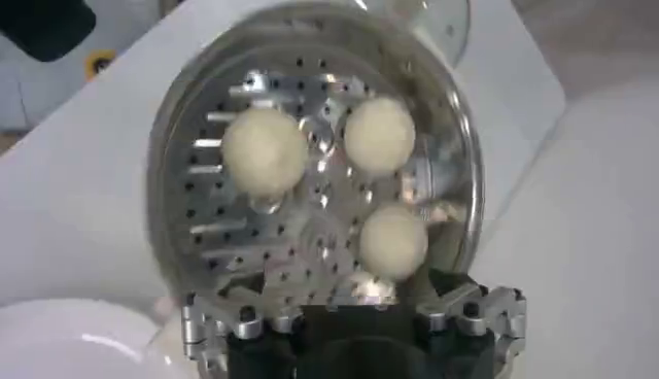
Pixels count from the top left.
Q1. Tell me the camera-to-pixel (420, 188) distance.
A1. 37.6 cm or so.

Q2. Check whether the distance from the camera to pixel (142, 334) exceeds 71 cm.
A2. No.

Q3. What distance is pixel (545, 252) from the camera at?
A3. Pixel (545, 252) sits about 53.0 cm away.

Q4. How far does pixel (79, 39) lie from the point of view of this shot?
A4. About 76.7 cm.

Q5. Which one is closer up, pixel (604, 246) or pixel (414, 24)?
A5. The closer one is pixel (604, 246).

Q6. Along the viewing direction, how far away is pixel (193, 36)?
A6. Pixel (193, 36) sits about 41.9 cm away.

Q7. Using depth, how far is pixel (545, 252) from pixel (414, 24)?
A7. 42.8 cm

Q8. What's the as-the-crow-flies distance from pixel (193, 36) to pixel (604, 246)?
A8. The distance is about 62.9 cm.

